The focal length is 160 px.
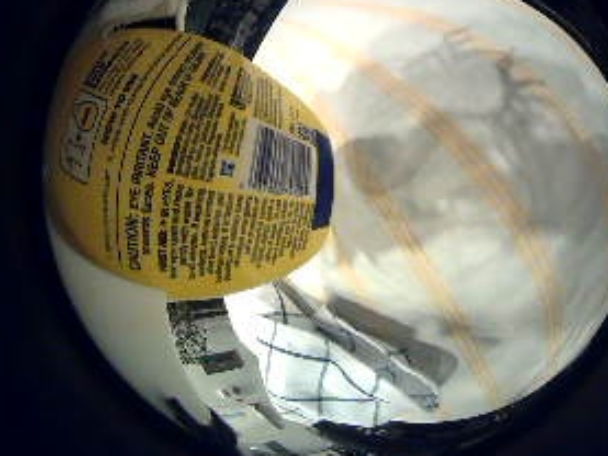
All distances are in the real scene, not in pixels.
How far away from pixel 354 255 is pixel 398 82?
0.478 ft

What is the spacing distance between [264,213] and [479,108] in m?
0.127

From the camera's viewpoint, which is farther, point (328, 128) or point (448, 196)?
point (328, 128)

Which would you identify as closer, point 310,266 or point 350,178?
point 350,178

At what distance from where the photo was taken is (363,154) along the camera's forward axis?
114mm

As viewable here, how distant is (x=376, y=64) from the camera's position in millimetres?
82

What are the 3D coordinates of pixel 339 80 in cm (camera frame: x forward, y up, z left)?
(11.8, 14.6, -2.9)

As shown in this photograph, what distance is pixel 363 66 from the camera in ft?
0.302

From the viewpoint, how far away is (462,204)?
6.6cm

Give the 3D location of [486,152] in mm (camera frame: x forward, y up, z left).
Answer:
(46, 32, -96)

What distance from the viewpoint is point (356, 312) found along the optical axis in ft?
0.490

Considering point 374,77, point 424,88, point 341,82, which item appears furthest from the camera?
point 341,82

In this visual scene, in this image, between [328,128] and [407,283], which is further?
[328,128]

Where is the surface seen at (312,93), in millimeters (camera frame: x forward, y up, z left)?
(152, 157, -3)

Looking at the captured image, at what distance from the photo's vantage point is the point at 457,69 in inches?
1.49

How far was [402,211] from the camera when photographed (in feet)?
0.321

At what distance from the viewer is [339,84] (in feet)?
0.390

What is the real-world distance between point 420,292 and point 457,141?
0.103 metres

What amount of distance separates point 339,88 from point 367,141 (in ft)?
0.237

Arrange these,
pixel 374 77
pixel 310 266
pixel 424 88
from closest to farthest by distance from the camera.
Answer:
pixel 424 88 < pixel 374 77 < pixel 310 266

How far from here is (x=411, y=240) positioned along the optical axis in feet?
0.317

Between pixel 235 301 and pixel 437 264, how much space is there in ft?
2.341

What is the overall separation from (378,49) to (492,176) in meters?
0.141
